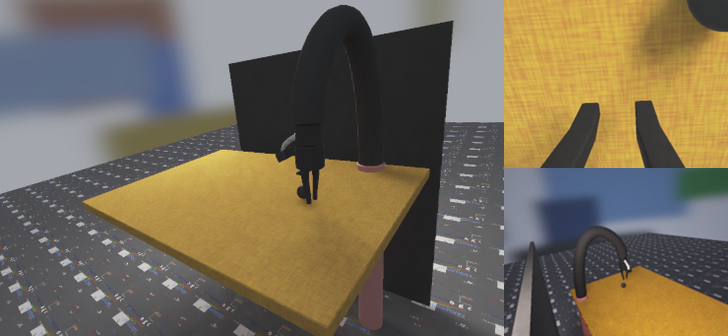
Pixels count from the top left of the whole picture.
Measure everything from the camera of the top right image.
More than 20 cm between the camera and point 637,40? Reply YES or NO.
NO
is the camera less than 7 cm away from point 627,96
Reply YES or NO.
NO
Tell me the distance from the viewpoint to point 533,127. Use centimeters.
17.2 cm
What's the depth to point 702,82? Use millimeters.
143 mm
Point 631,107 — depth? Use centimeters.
15.7 cm
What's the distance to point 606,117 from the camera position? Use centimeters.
16.3 cm
